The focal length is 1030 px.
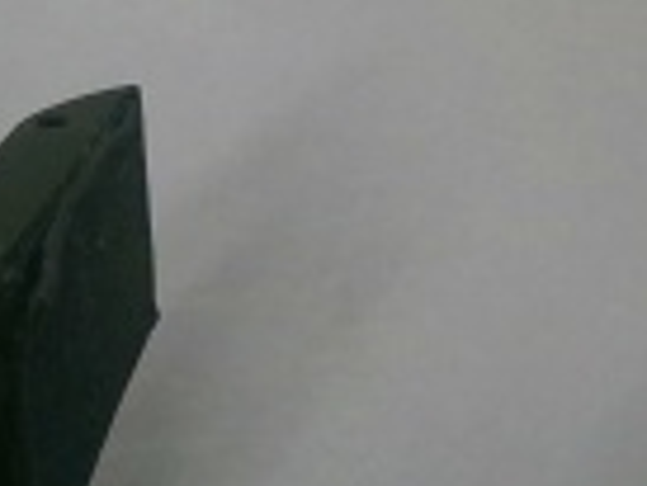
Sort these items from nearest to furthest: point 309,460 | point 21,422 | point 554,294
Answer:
point 21,422 → point 309,460 → point 554,294

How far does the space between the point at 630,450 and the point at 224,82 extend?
8.4 centimetres

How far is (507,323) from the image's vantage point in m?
0.16

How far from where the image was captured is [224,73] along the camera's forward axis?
0.529ft

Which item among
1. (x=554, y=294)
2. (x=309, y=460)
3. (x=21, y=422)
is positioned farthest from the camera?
(x=554, y=294)

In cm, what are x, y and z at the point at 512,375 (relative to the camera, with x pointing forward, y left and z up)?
(15.6, -2.9, -2.0)

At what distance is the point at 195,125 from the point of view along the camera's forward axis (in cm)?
15.6

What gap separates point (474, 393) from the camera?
15.3 centimetres

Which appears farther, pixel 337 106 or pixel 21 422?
pixel 337 106

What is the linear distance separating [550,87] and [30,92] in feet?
0.29

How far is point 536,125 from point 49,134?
0.11m

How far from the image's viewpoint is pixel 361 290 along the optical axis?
0.15 meters

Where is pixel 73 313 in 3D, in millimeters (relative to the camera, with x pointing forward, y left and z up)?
(81, 19, -5)

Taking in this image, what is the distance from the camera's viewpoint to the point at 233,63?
163 mm

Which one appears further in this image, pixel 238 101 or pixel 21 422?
pixel 238 101

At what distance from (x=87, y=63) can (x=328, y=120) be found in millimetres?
38

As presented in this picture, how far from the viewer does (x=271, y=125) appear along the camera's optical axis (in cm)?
16.0

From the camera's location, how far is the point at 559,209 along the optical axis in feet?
0.56

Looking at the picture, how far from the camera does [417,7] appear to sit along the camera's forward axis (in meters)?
0.18

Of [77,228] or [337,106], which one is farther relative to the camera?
[337,106]

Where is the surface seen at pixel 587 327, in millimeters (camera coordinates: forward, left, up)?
(164, -42, -13)

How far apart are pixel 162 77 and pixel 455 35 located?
0.179ft
